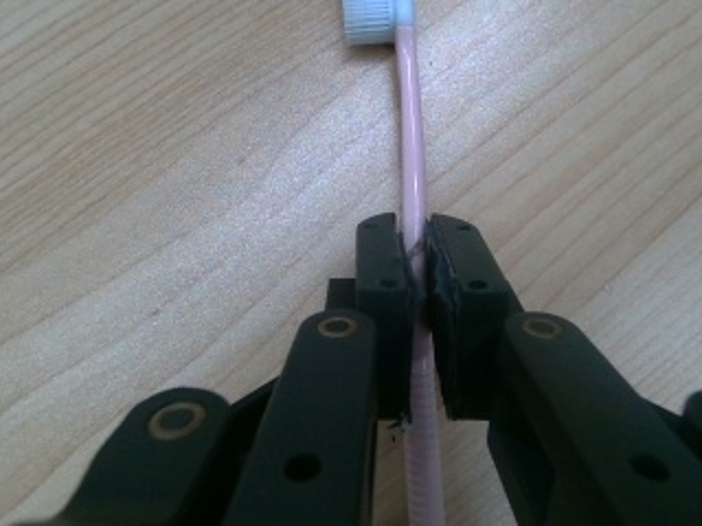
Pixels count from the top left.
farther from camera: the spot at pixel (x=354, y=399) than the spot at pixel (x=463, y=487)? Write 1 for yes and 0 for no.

0

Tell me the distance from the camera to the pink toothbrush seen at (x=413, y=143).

Approximately 11.4 cm.

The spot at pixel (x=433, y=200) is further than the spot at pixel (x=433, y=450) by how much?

Estimated 2.1 cm.

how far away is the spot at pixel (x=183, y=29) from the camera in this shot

That's 11.7 cm.

